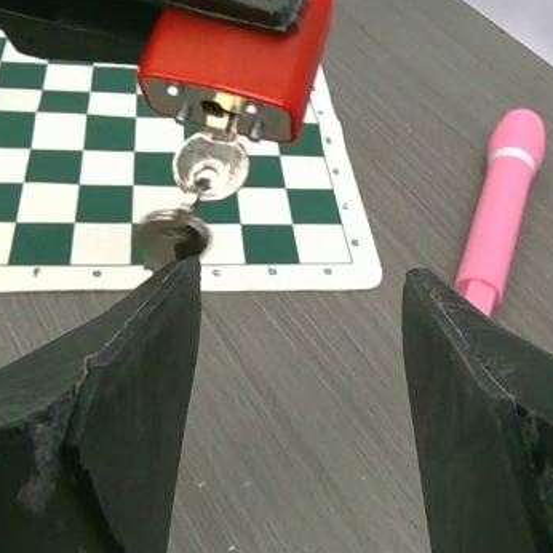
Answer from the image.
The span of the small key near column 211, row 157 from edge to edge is 0.6 in.
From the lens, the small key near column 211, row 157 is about 5.5 in away.
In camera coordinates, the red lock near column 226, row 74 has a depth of 5.3 in.
